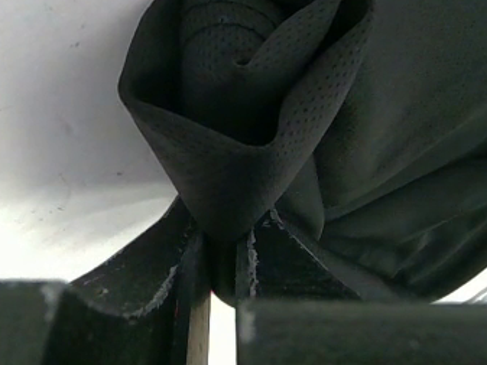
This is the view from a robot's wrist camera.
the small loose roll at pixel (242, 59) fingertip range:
5 centimeters.
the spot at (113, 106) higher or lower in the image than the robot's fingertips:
Higher.
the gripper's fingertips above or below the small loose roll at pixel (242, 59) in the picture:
Below.
